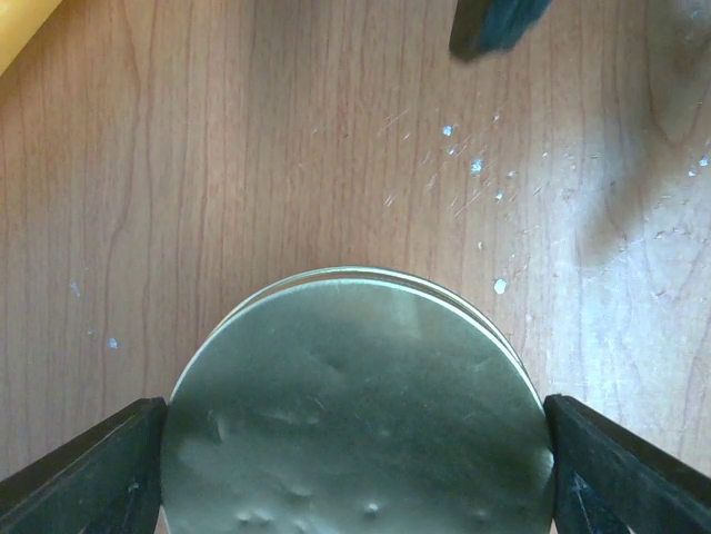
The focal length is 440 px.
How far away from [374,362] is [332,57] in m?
0.108

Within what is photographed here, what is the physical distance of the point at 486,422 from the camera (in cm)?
8.6

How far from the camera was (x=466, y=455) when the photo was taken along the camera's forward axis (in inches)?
3.40

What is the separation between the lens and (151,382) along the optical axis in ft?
0.523

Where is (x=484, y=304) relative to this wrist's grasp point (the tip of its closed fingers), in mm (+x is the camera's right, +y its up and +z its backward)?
(45, 22, -52)

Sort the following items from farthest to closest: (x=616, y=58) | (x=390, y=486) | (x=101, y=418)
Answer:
(x=101, y=418) → (x=616, y=58) → (x=390, y=486)

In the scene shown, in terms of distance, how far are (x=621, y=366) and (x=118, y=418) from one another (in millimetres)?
150

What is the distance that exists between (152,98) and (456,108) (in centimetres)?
10.5

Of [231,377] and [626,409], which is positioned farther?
[626,409]

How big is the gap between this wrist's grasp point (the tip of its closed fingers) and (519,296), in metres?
0.080

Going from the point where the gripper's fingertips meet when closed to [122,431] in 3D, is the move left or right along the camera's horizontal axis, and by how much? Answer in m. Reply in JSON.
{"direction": "left", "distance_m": 0.042}

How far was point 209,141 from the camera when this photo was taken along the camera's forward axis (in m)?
0.151

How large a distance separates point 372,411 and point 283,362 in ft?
0.067

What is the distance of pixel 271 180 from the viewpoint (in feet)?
0.493

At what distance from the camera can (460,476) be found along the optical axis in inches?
3.41

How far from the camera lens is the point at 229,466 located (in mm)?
88

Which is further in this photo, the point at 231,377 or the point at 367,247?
the point at 367,247

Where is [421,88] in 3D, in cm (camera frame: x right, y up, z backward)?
(2.3, 6.0, -14.4)

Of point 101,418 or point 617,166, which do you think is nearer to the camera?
point 617,166

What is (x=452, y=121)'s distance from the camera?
0.144 meters

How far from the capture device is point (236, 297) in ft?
0.507

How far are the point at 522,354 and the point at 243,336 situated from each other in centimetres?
10.1

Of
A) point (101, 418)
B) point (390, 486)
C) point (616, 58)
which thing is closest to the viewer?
point (390, 486)

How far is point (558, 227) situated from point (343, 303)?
92 millimetres

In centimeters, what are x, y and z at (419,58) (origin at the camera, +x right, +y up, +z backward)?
(2.3, 7.0, -14.3)

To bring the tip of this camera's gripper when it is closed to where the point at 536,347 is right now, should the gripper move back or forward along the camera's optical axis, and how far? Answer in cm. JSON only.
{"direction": "forward", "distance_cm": 5.2}

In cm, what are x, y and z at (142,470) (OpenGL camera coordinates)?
(-4.1, -4.0, -8.5)
